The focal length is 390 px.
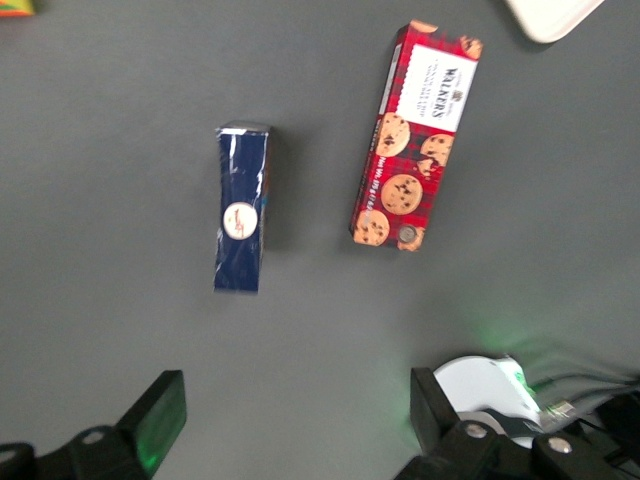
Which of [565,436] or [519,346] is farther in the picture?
[519,346]

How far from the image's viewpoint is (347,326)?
0.472 metres

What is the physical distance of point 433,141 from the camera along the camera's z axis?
34.3 cm

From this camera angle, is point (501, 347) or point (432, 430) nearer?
point (432, 430)

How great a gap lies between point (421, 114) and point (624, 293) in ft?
1.272

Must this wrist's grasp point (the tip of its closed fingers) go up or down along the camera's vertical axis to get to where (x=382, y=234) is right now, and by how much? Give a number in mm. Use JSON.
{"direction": "up", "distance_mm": 63}

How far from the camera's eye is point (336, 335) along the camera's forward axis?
47.4 cm

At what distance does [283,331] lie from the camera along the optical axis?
46.4cm

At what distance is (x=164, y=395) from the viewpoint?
0.130m

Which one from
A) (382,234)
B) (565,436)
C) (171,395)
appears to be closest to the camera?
(565,436)

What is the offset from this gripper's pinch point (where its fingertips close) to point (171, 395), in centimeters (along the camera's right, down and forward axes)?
(-4.1, 0.1, -2.7)

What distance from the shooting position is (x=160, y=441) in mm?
126

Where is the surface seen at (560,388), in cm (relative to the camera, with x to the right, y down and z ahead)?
(32.8, 19.8, 53.2)

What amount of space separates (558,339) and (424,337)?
18.5 centimetres

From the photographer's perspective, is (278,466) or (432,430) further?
(278,466)

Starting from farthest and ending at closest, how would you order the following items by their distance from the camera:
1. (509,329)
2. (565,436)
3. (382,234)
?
(509,329) > (382,234) > (565,436)

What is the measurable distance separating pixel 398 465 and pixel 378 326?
0.771 ft

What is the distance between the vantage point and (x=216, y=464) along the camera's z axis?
1.718ft

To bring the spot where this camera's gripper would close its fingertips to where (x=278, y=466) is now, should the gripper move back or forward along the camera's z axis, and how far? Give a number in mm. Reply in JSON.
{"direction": "forward", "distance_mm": 376}

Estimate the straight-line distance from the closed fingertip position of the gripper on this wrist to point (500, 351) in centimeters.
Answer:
42.8

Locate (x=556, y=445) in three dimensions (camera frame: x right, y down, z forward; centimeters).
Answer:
(5.7, 4.9, 9.3)

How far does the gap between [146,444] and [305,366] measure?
381 millimetres

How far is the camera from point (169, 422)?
0.134 m

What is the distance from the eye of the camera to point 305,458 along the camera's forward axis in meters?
0.540

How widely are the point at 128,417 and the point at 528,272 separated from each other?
473mm

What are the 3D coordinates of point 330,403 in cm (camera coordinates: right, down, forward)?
(1.0, 20.9, 51.1)
